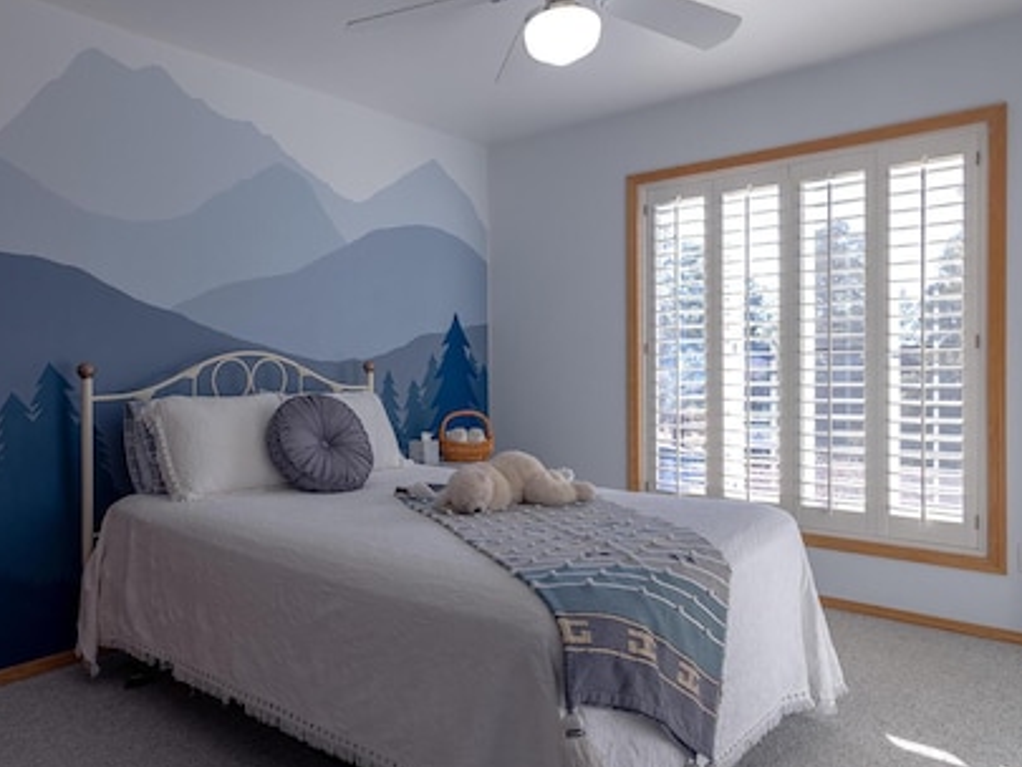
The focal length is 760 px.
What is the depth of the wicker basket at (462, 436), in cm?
409.8
